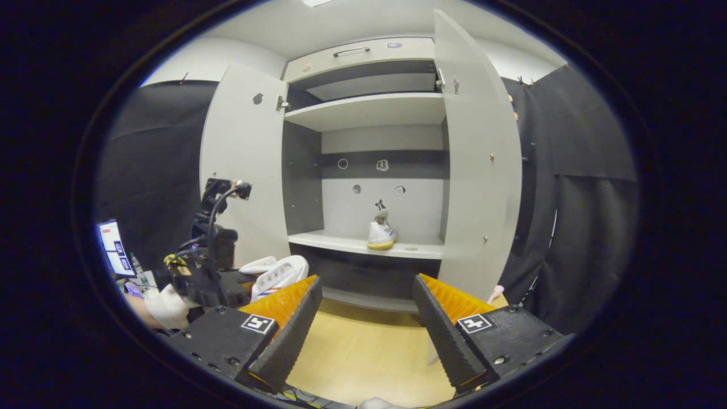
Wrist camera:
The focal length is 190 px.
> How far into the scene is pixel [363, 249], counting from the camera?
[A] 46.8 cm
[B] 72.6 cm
[A] 46.8 cm
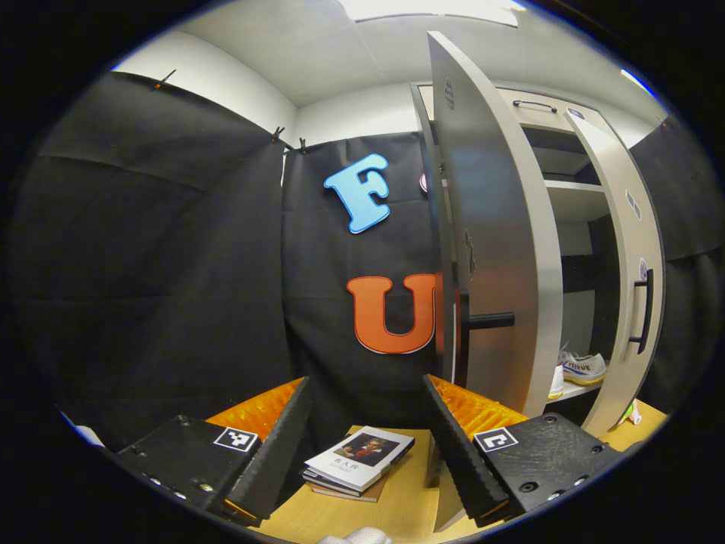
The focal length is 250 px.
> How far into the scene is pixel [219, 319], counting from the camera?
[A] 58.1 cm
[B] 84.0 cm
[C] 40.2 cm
[A] 58.1 cm
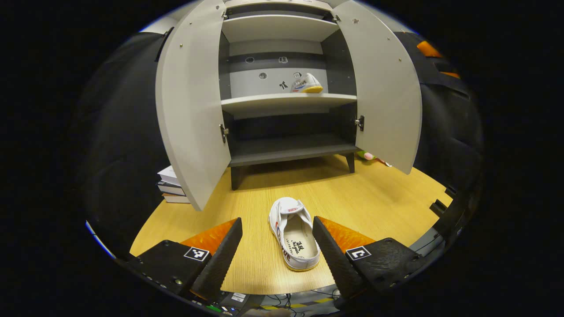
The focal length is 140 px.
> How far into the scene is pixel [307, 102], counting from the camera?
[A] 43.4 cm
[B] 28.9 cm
[A] 43.4 cm
